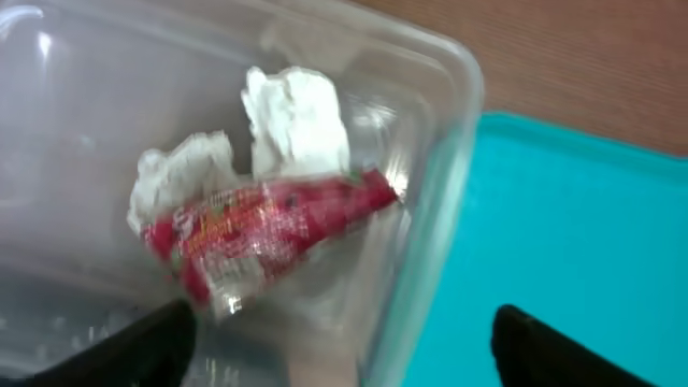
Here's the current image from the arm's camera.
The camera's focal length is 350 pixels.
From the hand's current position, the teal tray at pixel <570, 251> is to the right.
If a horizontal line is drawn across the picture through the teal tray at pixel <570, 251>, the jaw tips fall below it.
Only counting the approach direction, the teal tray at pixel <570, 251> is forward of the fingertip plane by 14 cm.
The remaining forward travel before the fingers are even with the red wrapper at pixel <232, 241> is 10 cm.
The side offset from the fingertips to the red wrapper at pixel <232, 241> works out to 7 cm left.
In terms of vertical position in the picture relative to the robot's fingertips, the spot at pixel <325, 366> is further down.
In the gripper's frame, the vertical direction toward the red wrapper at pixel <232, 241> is down.
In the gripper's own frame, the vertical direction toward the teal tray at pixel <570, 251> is down.
